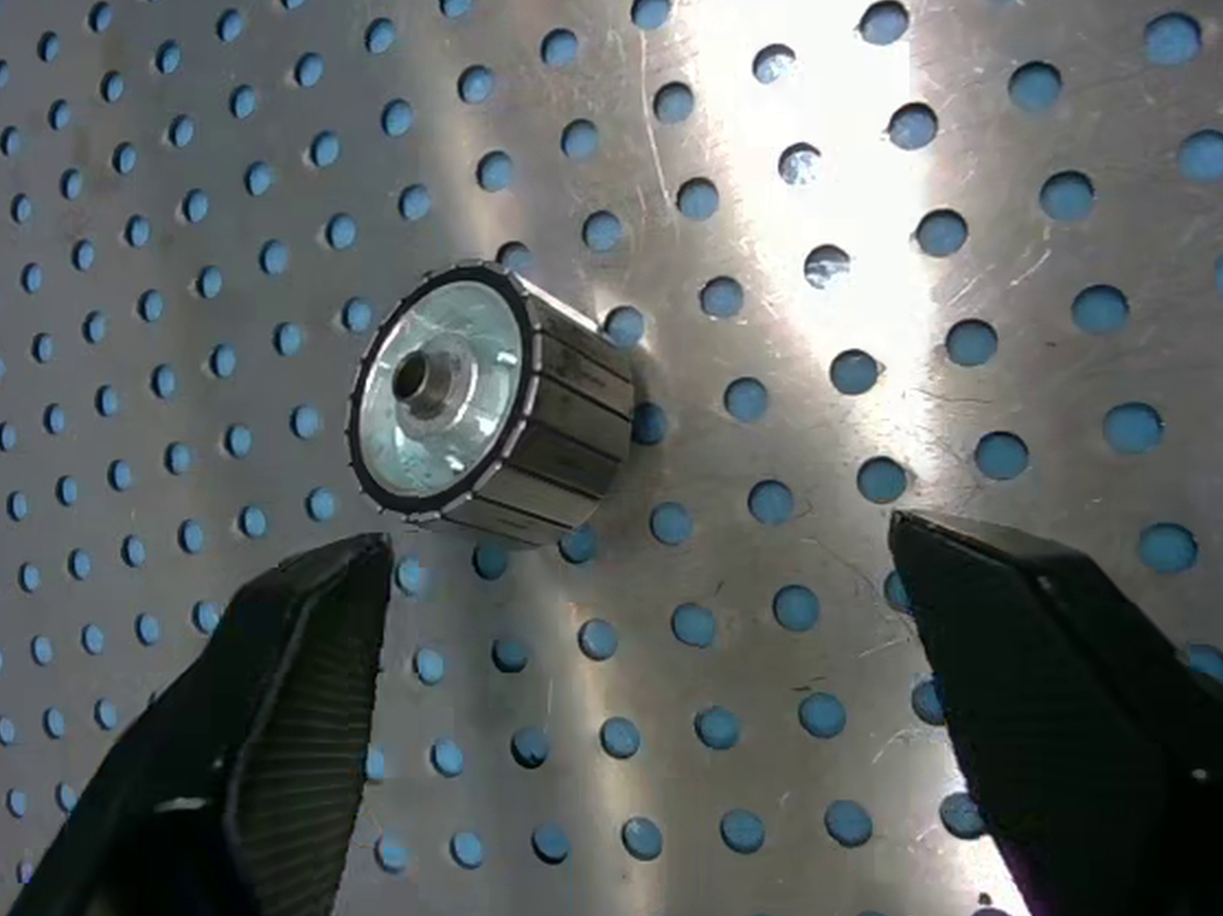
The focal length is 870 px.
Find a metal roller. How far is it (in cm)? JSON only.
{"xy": [494, 395], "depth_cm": 14.9}
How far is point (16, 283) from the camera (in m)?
0.251
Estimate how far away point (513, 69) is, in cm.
19.0
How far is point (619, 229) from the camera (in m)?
0.181
